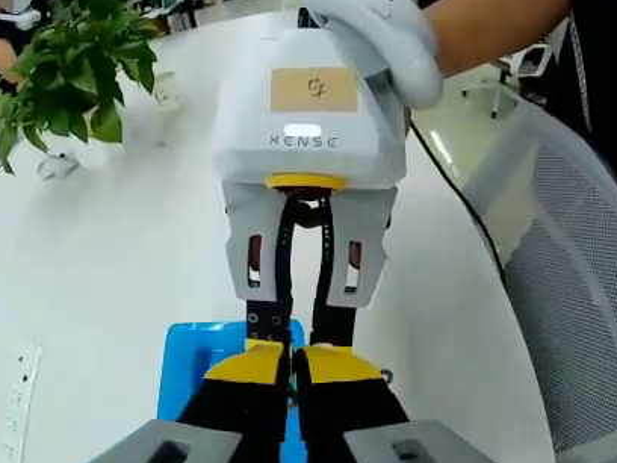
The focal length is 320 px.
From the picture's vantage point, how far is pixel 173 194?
46.0 cm

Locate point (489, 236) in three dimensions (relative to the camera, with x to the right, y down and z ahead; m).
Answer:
(0.228, 0.011, 0.358)

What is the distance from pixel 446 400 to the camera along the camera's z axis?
0.24 meters

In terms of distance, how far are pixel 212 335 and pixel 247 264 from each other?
0.494 ft

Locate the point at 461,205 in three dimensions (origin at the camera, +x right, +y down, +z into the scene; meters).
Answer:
(0.205, -0.032, 0.392)

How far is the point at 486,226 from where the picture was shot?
0.39 m

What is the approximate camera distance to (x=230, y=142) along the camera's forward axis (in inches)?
3.46

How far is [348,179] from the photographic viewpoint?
0.320ft

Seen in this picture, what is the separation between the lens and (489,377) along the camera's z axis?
249 millimetres

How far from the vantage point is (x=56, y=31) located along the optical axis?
351 mm

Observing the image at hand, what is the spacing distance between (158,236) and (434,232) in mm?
362

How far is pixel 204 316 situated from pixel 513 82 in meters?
2.52

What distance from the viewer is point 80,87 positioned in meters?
0.34

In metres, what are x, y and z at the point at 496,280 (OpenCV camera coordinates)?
(0.212, 0.059, 0.314)

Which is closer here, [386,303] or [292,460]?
[292,460]

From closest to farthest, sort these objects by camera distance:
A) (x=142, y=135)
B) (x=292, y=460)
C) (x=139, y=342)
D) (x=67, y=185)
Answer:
(x=292, y=460) < (x=139, y=342) < (x=67, y=185) < (x=142, y=135)

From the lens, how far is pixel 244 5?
425.1cm

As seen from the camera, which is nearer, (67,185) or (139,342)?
(139,342)

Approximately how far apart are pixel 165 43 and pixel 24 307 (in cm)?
137.6

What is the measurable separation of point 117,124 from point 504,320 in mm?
614

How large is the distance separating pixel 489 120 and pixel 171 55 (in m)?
1.91

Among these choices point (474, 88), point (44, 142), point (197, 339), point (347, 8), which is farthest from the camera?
point (474, 88)

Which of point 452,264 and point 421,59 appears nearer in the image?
point 421,59
